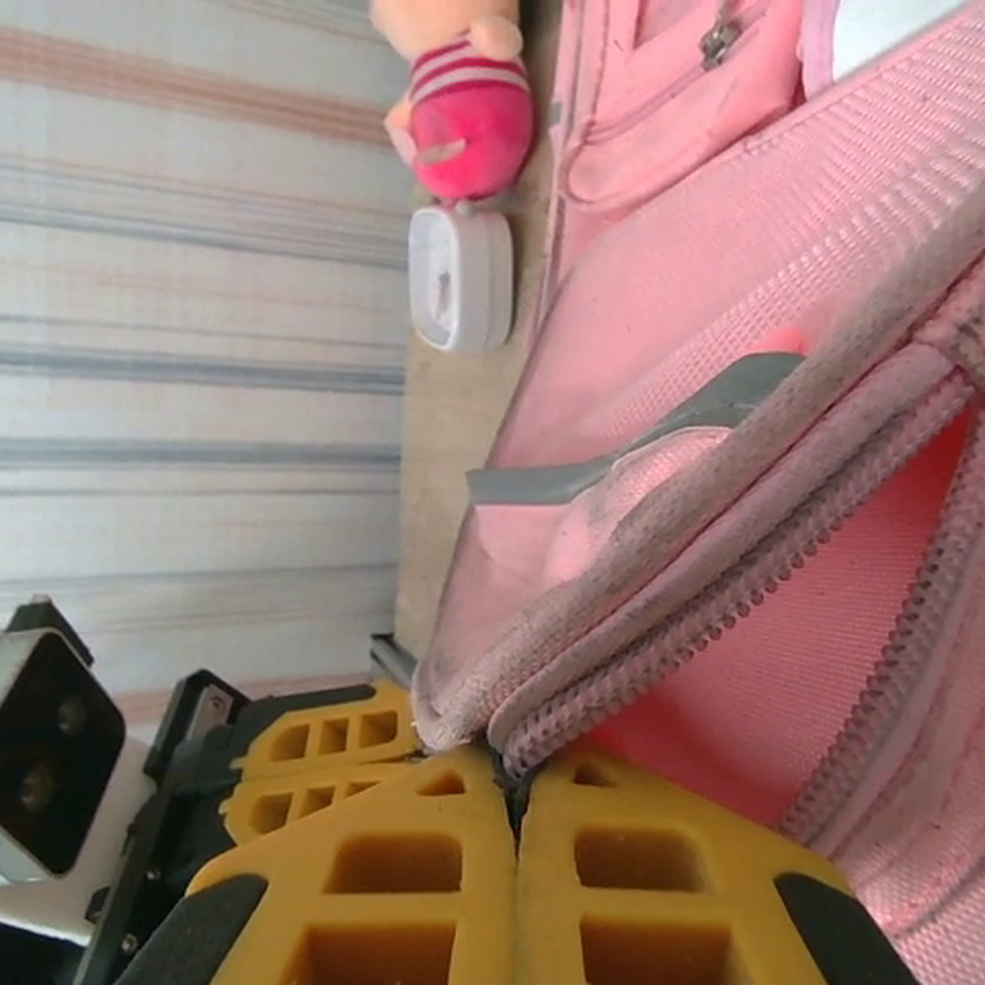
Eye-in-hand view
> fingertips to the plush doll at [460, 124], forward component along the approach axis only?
Roughly 431 millimeters.
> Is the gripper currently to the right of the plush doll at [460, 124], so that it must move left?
yes
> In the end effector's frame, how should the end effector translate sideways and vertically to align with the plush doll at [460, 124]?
39 millimeters to the left, then 61 millimeters up.
